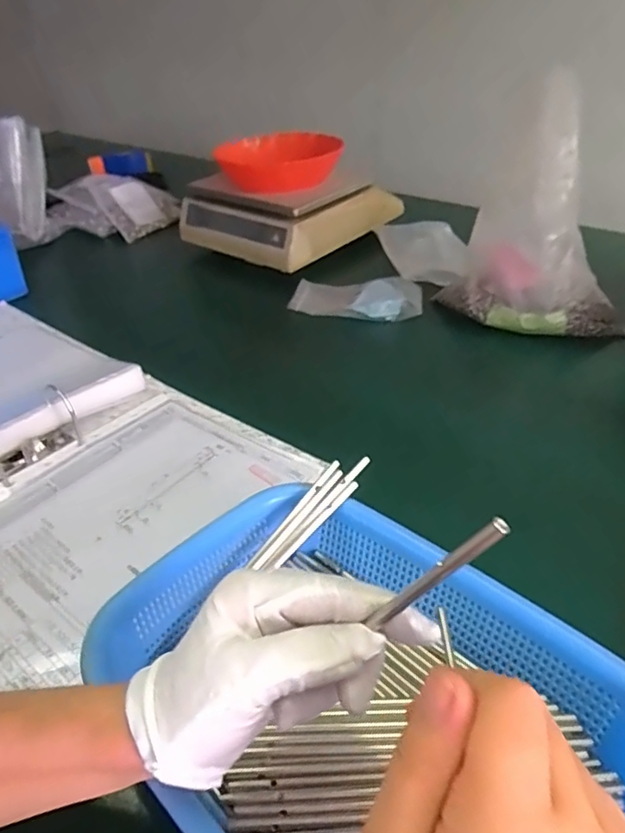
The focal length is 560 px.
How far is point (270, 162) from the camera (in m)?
0.921
